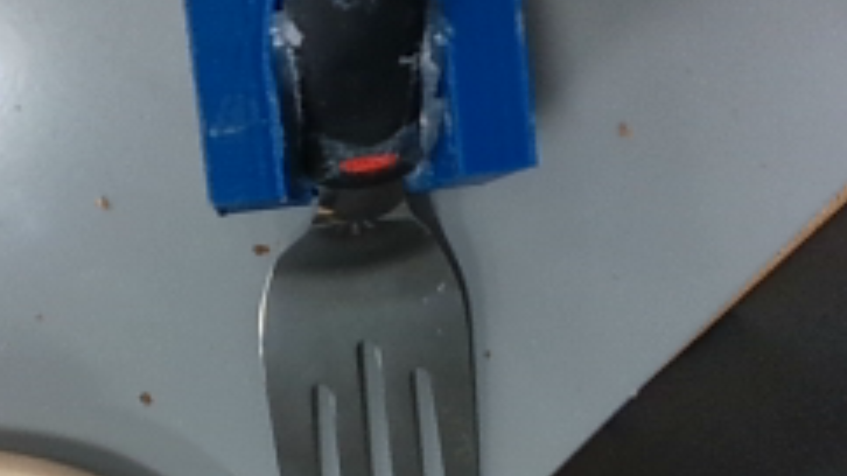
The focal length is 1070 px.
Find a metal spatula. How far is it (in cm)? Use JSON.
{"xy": [365, 306], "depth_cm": 21.1}
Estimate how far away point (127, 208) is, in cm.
20.5
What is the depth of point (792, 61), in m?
0.211
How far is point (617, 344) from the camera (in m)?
0.227
